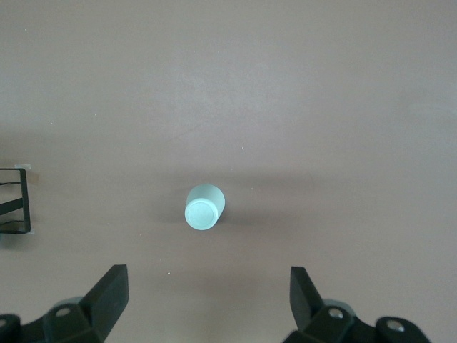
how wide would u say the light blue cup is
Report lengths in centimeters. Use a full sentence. A gripper closing on the light blue cup needs an opening of about 6.5 cm.
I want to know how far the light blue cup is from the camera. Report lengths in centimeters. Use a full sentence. The estimated depth of the light blue cup from the camera is 46.4 cm.
